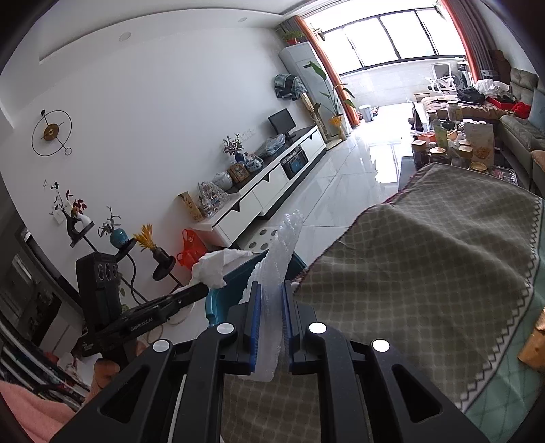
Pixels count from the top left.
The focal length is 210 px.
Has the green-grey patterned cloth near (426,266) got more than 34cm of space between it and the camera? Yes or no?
No

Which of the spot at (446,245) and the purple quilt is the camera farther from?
I can't see the purple quilt here.

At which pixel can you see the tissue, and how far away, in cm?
(218,269), 22cm

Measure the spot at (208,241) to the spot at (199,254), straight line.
Looks like 16cm.

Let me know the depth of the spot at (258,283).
12cm or so.

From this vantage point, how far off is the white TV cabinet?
191cm.

